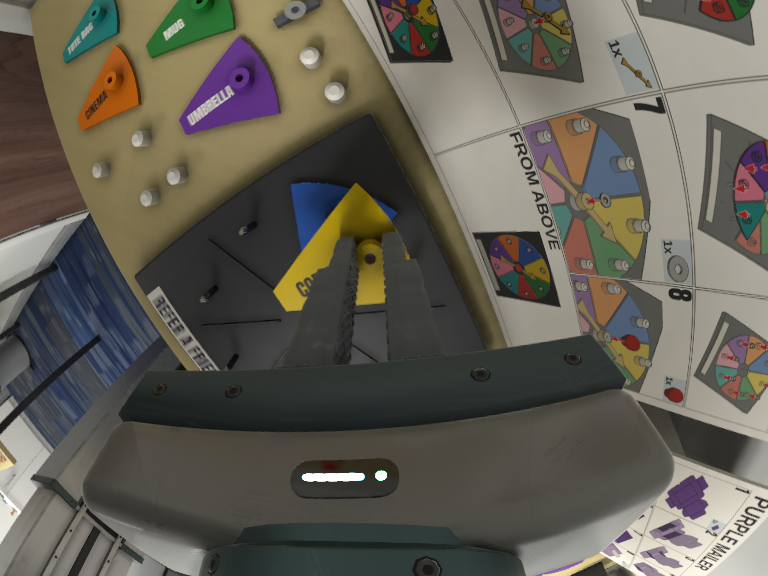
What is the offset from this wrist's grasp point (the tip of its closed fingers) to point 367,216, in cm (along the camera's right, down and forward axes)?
(-0.2, -2.1, -0.7)

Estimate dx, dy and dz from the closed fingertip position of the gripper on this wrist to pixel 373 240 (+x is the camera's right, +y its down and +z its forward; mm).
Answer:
(2, -7, -4)

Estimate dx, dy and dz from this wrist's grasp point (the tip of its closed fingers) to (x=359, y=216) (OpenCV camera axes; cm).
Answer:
(-0.6, -2.1, -0.7)

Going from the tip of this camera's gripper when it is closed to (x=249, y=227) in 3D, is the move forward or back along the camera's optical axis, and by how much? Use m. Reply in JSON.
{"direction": "forward", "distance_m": 0.034}

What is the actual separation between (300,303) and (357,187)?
0.085m

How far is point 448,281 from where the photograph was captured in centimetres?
27.7

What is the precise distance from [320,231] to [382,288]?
54mm

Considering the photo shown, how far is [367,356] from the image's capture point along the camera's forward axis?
0.300m

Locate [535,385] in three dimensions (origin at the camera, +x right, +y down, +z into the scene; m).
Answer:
(0.033, 0.021, 0.066)

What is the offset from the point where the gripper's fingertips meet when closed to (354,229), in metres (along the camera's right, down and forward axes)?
(-0.010, -0.014, -0.004)

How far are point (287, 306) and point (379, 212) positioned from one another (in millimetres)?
88

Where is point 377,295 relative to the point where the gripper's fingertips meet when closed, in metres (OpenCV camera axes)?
(0.004, 0.027, 0.012)

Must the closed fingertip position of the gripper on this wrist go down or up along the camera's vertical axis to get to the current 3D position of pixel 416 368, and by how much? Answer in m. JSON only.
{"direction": "down", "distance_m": 0.041}

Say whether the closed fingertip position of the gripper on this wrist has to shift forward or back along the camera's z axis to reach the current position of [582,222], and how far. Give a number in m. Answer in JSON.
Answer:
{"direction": "back", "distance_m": 0.036}

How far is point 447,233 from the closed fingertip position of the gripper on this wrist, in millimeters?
100

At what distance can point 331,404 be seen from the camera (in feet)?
0.225

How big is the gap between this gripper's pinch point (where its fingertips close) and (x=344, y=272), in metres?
0.055

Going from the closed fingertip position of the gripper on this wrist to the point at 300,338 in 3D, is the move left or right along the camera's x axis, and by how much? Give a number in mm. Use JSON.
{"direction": "left", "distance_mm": 20}

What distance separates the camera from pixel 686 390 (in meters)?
0.151

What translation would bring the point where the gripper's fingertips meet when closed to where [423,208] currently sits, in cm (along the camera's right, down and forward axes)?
(4.1, -4.4, 6.6)
